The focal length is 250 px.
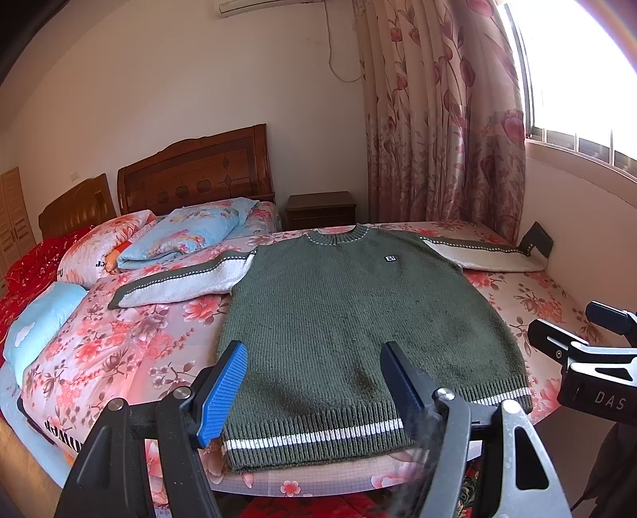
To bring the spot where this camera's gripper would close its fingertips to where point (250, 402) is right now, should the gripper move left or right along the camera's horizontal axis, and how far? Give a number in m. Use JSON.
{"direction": "left", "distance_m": 0.067}

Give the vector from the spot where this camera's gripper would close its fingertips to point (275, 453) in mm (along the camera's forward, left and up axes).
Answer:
(56, 36, -130)

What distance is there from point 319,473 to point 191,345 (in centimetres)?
25.9

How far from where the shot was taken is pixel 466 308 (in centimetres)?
31.8

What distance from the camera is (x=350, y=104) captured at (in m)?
1.459

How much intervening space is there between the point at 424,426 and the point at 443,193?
755mm

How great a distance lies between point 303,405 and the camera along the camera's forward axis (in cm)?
22.5

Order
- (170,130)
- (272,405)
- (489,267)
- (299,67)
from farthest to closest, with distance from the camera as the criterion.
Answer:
(170,130), (299,67), (489,267), (272,405)

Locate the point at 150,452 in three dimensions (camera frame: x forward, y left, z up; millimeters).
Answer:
(176, 184, -196)

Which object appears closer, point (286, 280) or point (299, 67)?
point (286, 280)

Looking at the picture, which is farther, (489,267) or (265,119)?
(265,119)

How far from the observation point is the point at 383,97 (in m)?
1.044

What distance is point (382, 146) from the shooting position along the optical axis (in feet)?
4.190

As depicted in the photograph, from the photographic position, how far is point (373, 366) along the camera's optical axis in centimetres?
26.1

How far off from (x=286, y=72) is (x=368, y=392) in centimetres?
200.0

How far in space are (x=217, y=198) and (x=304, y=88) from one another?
42.43 inches

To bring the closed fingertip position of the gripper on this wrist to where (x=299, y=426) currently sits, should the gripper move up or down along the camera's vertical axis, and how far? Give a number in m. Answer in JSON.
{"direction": "down", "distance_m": 0.111}

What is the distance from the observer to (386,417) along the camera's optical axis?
204 millimetres

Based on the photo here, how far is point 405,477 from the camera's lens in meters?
0.160

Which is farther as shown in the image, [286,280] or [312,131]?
[312,131]

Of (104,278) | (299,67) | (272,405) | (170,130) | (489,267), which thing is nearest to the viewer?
(272,405)

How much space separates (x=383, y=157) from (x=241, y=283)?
4.174 feet

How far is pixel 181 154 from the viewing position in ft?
5.146

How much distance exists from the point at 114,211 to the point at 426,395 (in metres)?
2.747

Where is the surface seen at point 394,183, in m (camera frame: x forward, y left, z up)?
(1.222, -0.443, 0.516)

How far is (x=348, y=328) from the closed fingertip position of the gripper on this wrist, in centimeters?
19.4

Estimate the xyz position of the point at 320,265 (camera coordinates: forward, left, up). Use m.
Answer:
(0.463, -0.013, 0.025)
